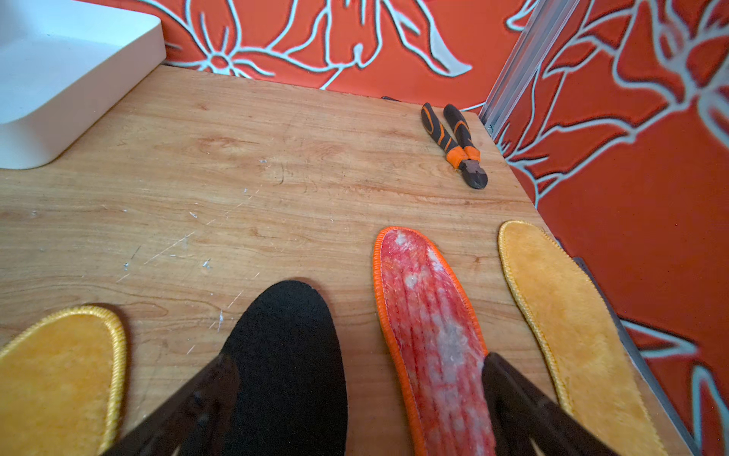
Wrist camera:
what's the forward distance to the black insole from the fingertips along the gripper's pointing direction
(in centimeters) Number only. 4.9
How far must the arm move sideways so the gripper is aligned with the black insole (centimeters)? left 4.8
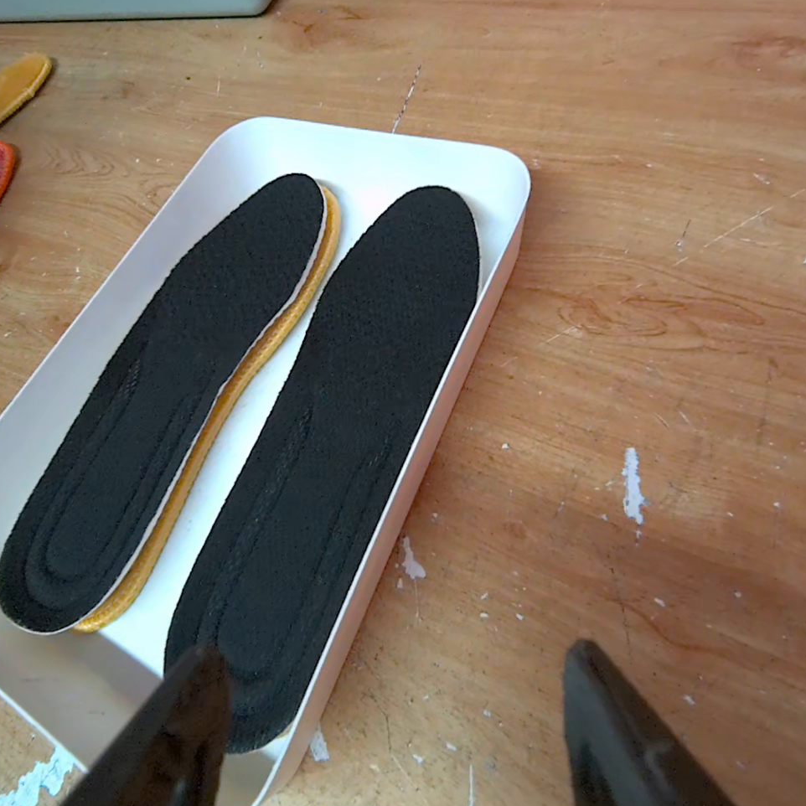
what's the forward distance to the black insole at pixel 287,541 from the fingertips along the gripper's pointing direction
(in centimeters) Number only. 9.8
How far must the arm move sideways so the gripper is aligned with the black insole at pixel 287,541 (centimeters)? left 4.0
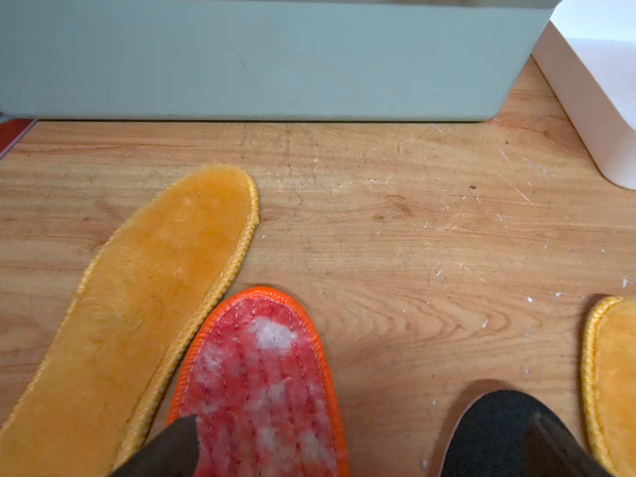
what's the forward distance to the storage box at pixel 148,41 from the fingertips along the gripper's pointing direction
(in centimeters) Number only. 17.0
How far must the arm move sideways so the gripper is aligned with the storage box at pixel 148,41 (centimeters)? left 12.8
